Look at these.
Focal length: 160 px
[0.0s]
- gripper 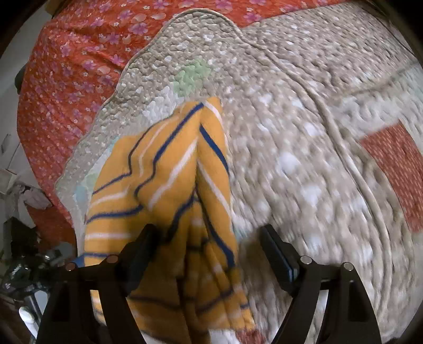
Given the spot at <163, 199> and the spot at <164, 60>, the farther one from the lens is the spot at <164, 60>.
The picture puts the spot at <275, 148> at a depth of 11.2 centimetres.
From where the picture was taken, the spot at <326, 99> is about 10.3 centimetres away.
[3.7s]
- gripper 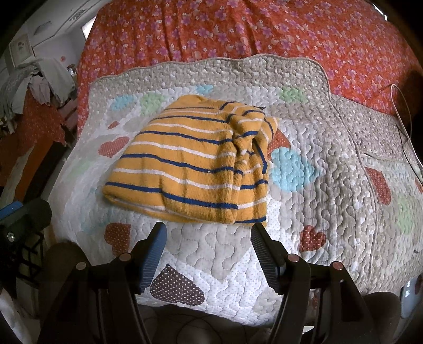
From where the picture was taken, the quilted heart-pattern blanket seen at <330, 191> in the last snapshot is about 20.8 centimetres away.
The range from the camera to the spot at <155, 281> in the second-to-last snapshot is 10.2 centimetres.
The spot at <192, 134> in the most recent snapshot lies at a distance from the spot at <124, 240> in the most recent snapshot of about 18.2 centimetres.
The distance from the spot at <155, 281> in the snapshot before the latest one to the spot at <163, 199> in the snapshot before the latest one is 6.4 centimetres.
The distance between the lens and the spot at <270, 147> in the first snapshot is 11.5 centimetres.
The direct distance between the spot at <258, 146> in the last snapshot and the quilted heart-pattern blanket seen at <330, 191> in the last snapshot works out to 14.2 centimetres.
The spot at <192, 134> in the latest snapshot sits 20.7 centimetres from the camera.
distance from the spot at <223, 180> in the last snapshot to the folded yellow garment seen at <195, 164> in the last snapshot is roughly 4.2 centimetres
